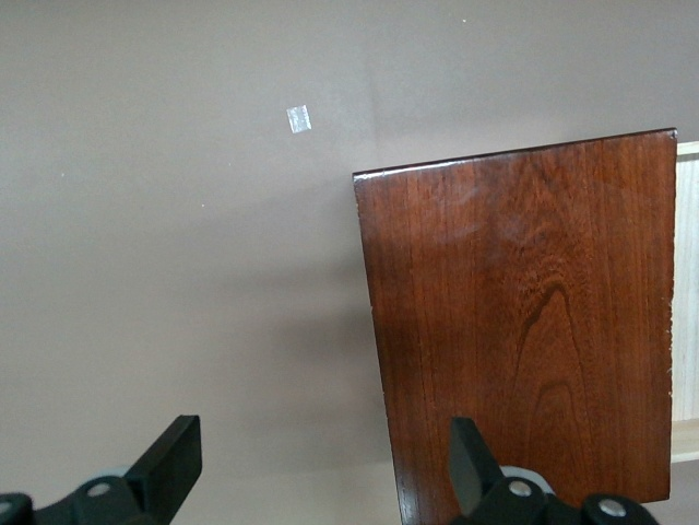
Input: How far left or right of the fingertips is the box at pixel (524, 317)?
A. 0.156m left
B. 0.156m right
Output: B. 0.156m right
Input: Distance the end effector must still advance to draw level with the box at pixel (524, 317)?
A. 0.197m
B. 0.131m
Output: A. 0.197m
